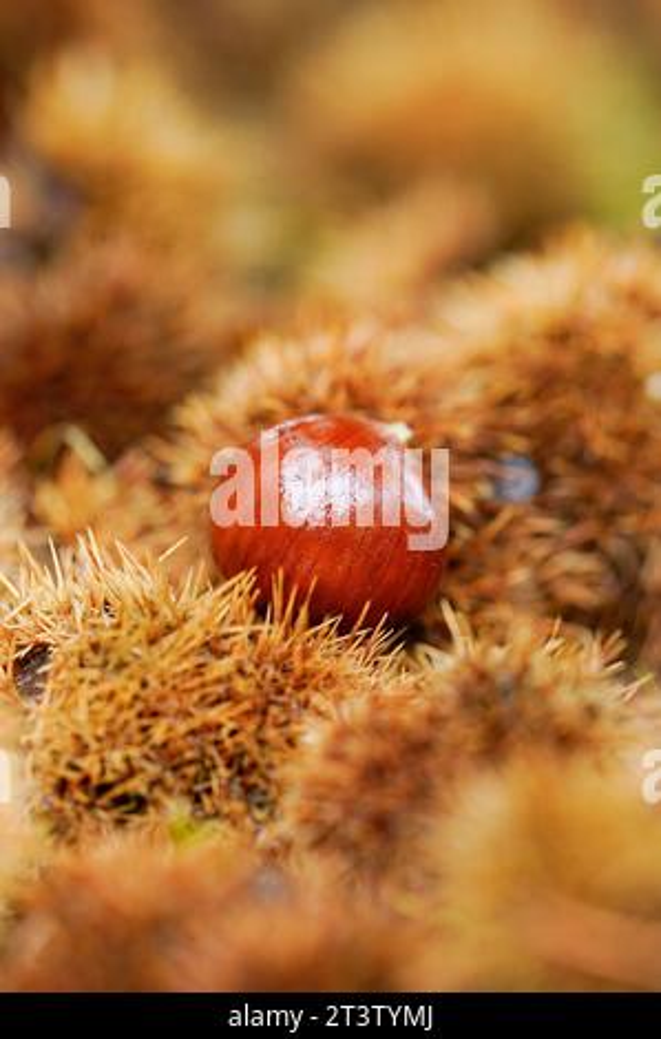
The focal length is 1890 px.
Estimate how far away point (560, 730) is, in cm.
20.5
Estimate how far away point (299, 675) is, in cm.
21.8
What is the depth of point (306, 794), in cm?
20.5
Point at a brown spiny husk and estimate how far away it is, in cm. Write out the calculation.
Position in the image: (456, 737)
Endpoints: (284, 825), (620, 666)
Apparent size = √((620 - 284)² + (825 - 666)²) = 372 px
Physical size ≈ 4.0 cm
Distance = focal length · physical size / apparent size = 1890 · 4.0 / 372 = 20.3 cm
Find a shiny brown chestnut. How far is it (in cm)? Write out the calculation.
Position in the image: (330, 518)
Endpoints: (217, 456), (441, 573)
Apparent size = √((441 - 217)² + (573 - 456)²) = 253 px
Physical size ≈ 3.1 cm
Distance = focal length · physical size / apparent size = 1890 · 3.1 / 253 = 23.2 cm
